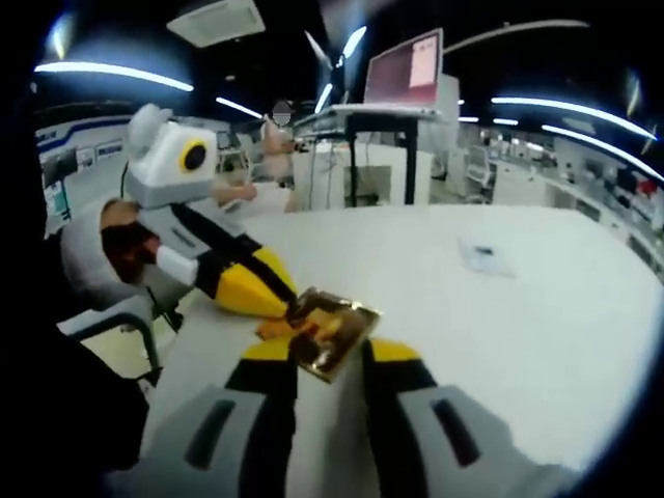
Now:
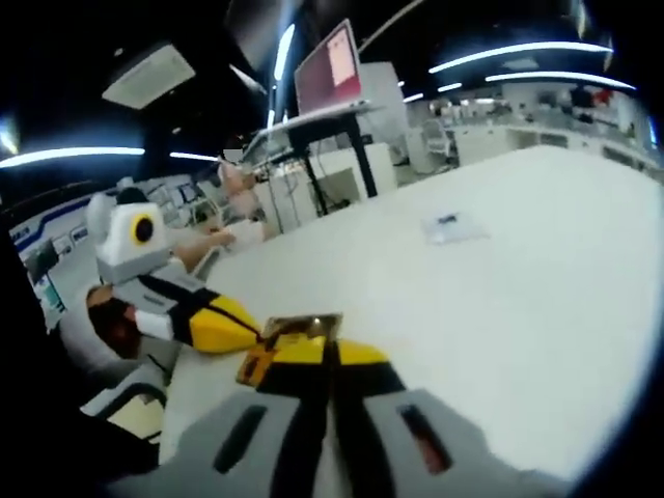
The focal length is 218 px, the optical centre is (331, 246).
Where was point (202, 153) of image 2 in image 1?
[249, 106]
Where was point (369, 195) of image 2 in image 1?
[407, 200]
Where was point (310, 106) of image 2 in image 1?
[377, 97]
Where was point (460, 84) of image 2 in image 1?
[516, 122]
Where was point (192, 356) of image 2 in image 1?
[207, 308]
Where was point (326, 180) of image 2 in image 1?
[365, 169]
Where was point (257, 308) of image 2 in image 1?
[288, 275]
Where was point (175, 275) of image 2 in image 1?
[215, 213]
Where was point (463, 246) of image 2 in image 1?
[491, 279]
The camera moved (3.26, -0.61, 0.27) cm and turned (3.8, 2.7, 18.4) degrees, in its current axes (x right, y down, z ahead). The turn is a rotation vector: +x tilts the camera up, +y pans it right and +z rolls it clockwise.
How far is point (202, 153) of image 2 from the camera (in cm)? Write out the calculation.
In image 1: (249, 106)
Lens distortion: too large to triangulate
Depth: about 423.9 cm
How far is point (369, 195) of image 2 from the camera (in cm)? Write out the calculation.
In image 1: (407, 200)
Lens distortion: small
Without the rotation = (407, 200) rotated by (-3.8, -2.7, -18.4) degrees = (379, 196)
Shift in x = 379 - 369 = 10 px
Pixels from centre = 379 - 331 = 48 px
Depth = (focal length * move right - pixels from centre * move ahead) / shift = (218 * 3.26 - 48 * 0.27) / 10 = (710.68 - 12.96) / 10 = 697.72 / 10 = 69.8 cm
